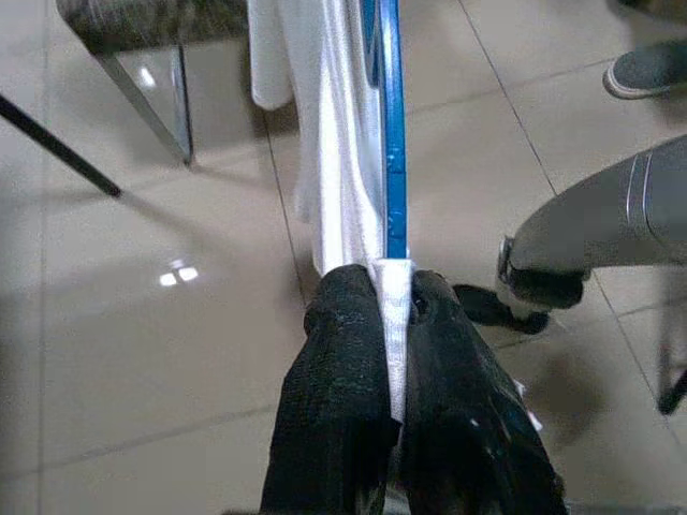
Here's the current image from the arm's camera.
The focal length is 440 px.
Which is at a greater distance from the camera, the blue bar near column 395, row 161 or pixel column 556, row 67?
Pixel column 556, row 67 is deeper.
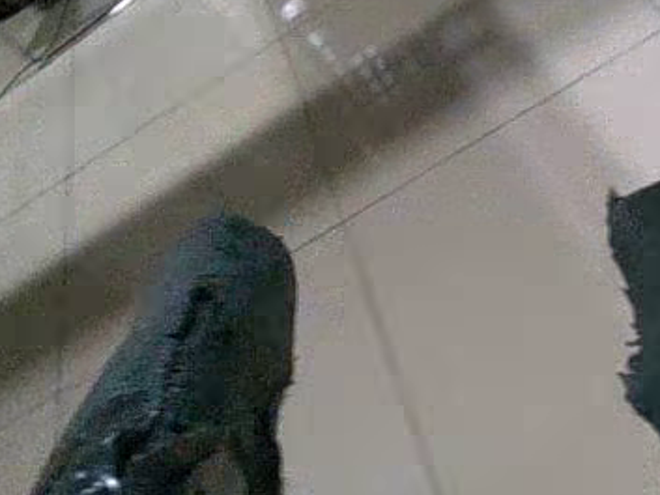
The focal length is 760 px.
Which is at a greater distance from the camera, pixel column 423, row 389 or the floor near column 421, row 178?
The floor near column 421, row 178 is deeper.
